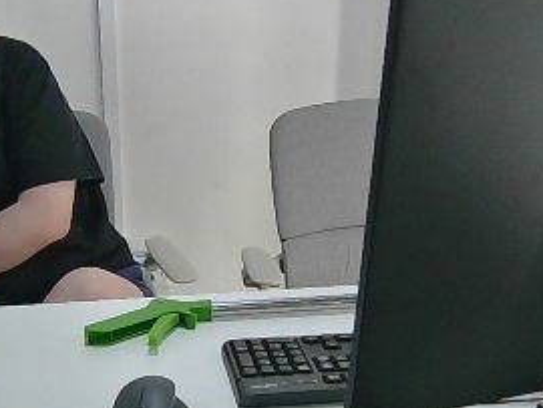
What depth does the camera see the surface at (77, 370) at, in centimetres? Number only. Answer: 99.3
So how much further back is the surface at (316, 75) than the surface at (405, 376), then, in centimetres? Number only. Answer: 182.4
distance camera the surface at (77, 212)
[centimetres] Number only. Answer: 160.4
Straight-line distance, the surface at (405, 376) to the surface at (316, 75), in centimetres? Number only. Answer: 187.8
